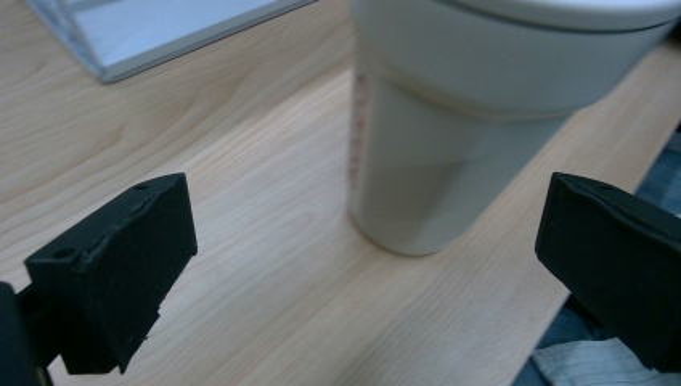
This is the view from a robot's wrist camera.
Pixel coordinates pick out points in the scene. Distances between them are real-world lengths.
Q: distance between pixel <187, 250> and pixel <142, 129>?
About 7.2 inches, straight-line.
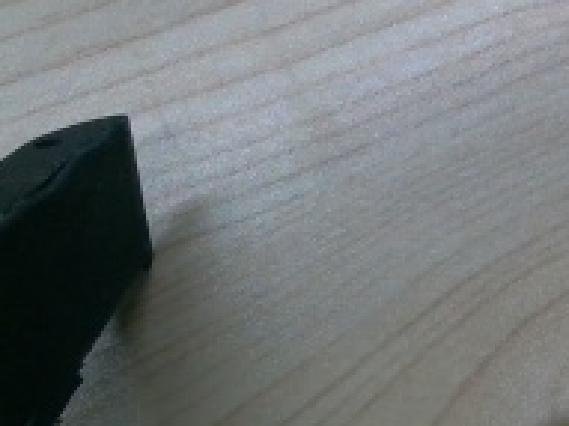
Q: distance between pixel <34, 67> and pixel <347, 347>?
About 2.7 inches, straight-line.
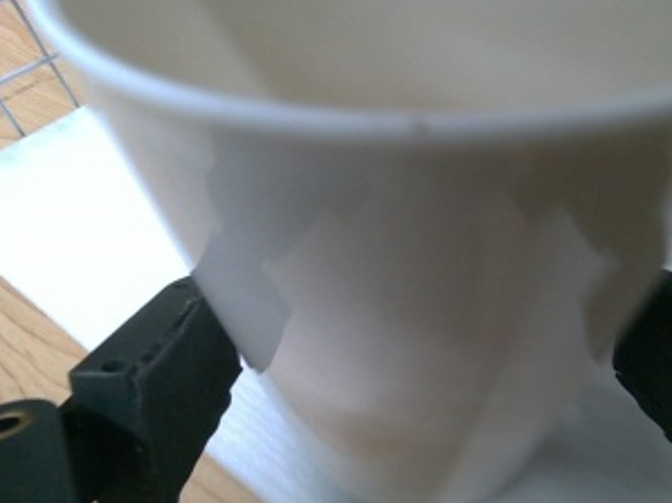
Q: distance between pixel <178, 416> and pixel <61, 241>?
About 5.2 inches, straight-line.
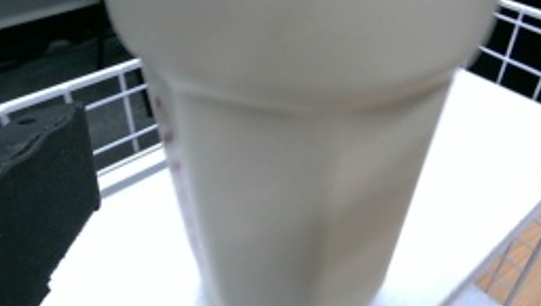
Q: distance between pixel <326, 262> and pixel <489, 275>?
About 13.9 inches, straight-line.
